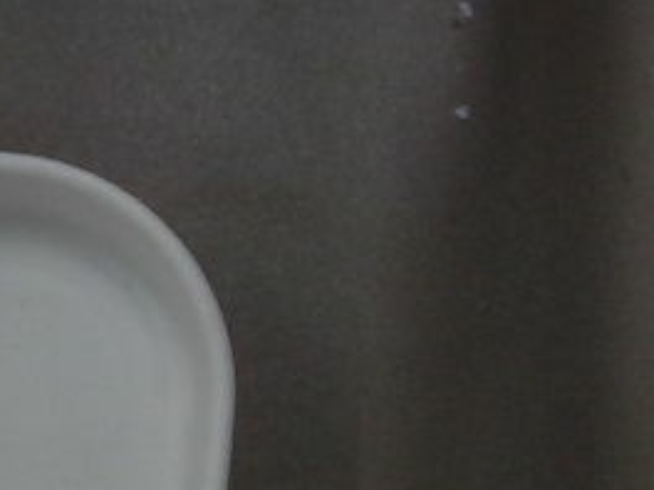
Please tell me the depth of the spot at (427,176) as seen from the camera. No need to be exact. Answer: Roughly 0.19 m
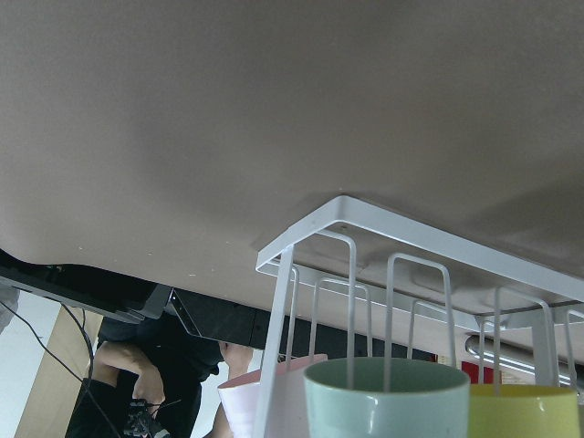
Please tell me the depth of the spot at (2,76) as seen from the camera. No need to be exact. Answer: Roughly 0.17 m
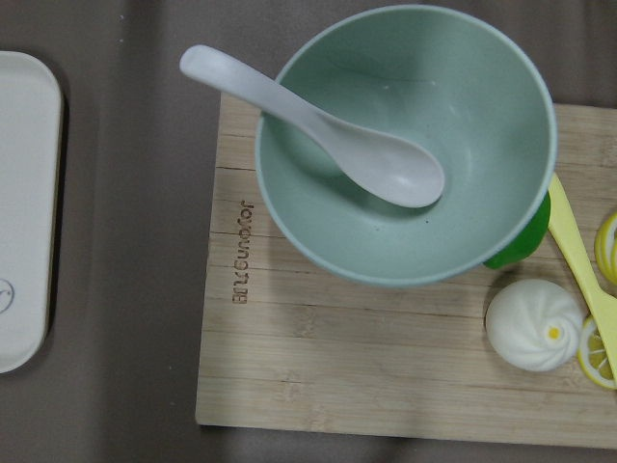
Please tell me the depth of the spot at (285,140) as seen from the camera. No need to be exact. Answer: Roughly 0.24 m
